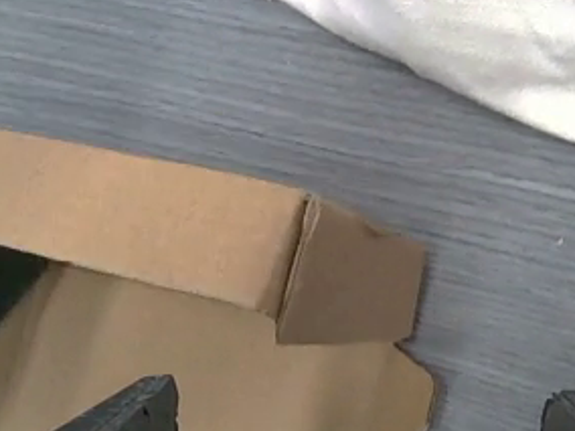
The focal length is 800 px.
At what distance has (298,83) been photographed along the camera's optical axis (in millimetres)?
254

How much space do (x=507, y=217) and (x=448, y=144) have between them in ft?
0.09

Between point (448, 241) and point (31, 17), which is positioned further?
point (31, 17)

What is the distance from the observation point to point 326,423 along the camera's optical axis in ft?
0.72

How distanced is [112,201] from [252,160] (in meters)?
0.10

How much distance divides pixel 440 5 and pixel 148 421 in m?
0.12

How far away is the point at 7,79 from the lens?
0.30 metres

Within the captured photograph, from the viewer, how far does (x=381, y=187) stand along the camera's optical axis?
234 millimetres

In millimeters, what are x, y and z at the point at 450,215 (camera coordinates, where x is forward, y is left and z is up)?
(224, -47, 0)

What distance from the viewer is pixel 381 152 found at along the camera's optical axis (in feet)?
0.78

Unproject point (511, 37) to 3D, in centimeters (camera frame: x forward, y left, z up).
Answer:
(19.2, -5.4, 4.3)

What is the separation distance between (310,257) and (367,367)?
79 millimetres

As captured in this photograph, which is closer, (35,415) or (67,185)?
(67,185)

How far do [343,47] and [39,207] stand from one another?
119 millimetres

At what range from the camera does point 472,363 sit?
8.28 inches

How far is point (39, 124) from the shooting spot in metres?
0.29

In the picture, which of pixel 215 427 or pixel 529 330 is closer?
pixel 529 330

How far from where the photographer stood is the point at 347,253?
0.549ft

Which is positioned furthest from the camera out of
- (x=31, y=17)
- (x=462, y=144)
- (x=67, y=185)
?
(x=31, y=17)

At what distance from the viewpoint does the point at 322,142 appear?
24.5cm

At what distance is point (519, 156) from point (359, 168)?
0.154 feet

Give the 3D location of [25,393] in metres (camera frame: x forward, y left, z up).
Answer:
(0.259, 0.084, -0.058)

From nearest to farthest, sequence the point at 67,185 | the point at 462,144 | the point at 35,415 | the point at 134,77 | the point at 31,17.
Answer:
the point at 67,185 → the point at 462,144 → the point at 35,415 → the point at 134,77 → the point at 31,17
